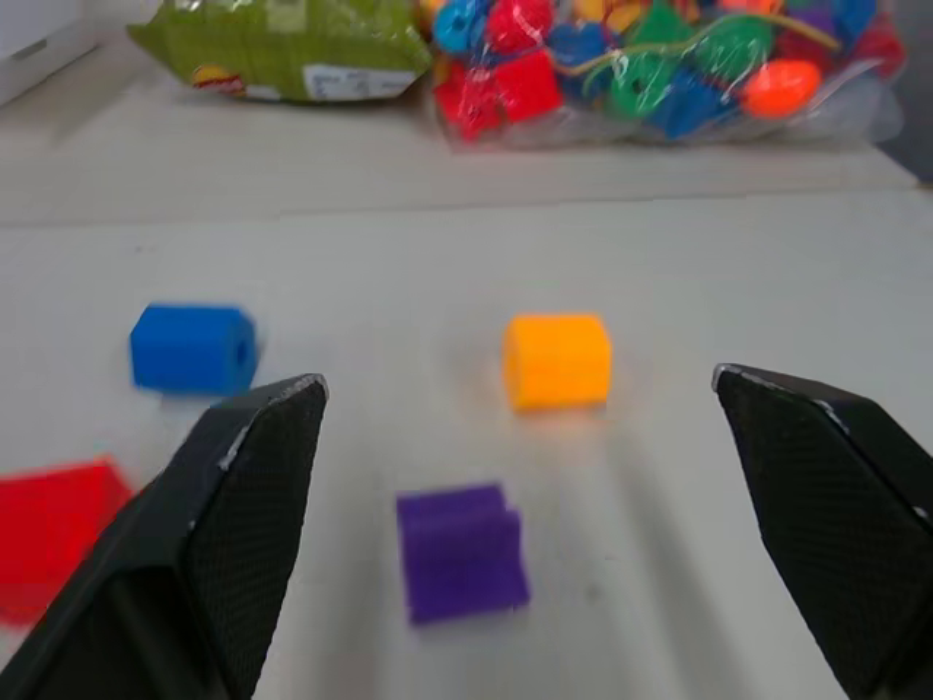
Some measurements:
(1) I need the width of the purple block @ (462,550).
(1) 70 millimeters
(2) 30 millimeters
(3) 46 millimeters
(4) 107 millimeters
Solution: 2
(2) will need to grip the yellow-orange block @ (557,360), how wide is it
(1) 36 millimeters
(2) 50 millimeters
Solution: 1
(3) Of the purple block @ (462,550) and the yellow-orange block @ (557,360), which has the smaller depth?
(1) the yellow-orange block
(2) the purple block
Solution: 2
